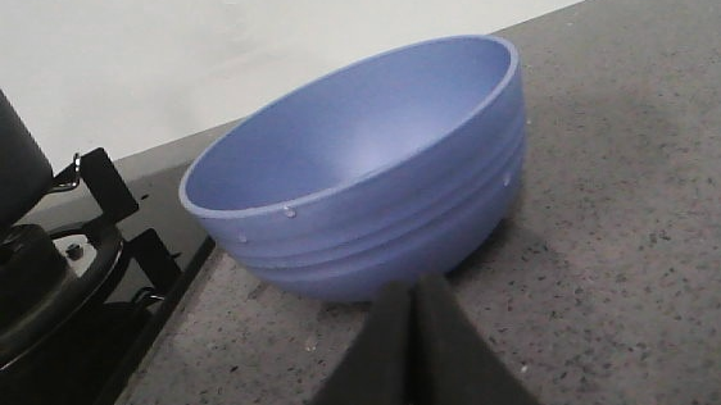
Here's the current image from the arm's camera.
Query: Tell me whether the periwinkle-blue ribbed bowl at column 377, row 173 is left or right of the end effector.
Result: Left
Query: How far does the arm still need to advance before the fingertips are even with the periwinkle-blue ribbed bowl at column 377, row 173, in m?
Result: 0.082m
